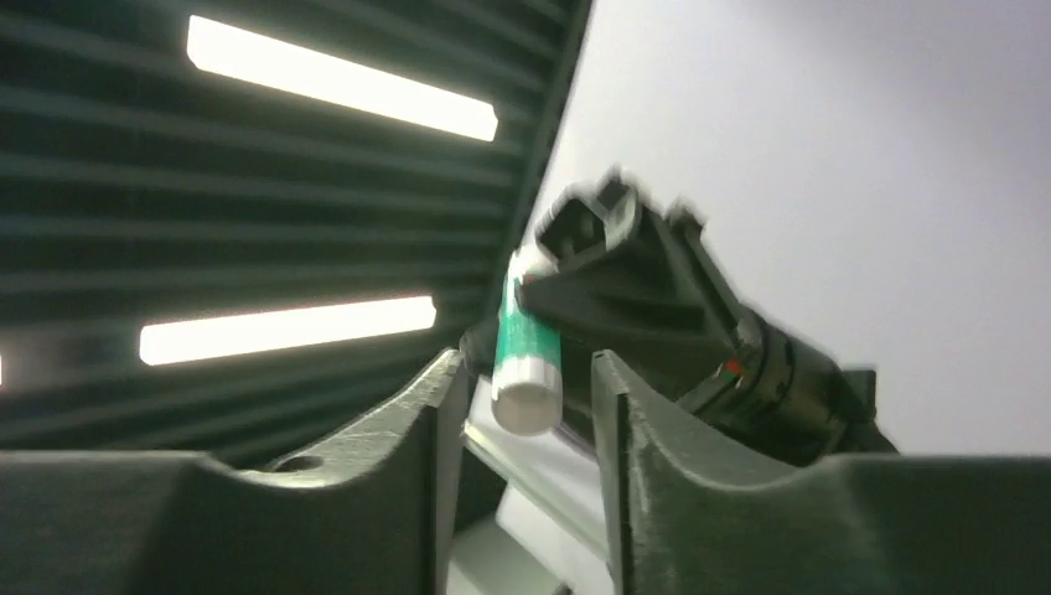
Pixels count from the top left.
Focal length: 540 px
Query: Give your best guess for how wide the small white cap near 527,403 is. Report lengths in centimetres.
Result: 1.9cm
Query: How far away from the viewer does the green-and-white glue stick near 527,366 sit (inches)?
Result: 5.9in
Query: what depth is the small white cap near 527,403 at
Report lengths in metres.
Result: 0.146m
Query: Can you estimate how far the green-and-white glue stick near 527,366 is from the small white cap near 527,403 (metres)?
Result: 0.010m
